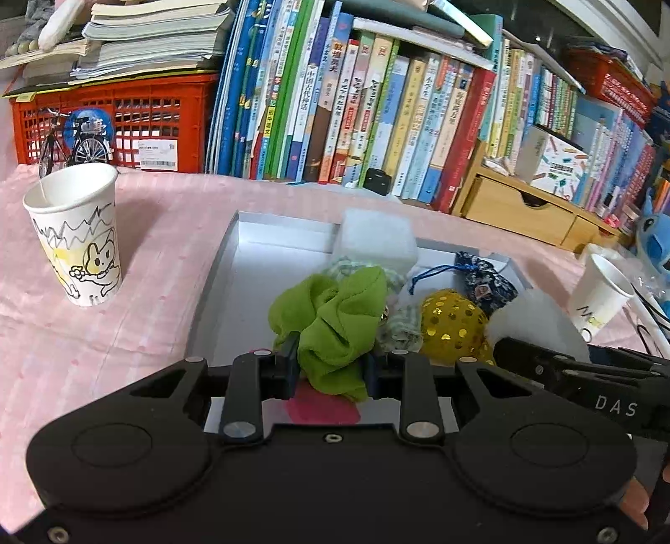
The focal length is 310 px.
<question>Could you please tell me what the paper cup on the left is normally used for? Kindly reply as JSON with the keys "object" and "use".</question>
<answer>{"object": "paper cup", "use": "holding drinks"}</answer>
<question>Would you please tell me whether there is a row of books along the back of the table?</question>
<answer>Yes, there is.</answer>
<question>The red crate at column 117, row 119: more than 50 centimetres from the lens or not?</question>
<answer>No.</answer>
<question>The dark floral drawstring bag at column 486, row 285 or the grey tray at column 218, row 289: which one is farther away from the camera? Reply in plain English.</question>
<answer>I think the dark floral drawstring bag.</answer>
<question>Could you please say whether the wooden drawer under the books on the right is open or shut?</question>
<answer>The wooden drawer is shut.</answer>
